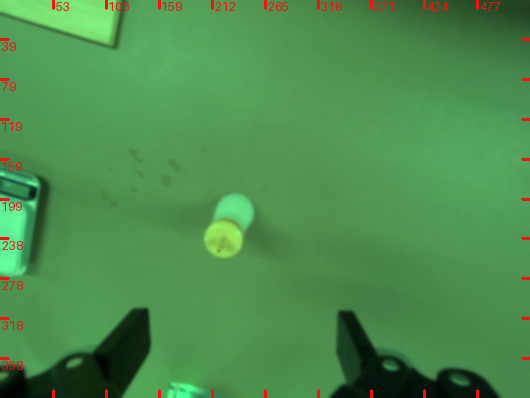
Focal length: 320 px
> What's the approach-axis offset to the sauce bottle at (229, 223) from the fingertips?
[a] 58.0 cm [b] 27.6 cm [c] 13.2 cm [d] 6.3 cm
b
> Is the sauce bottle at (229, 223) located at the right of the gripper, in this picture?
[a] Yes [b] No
b
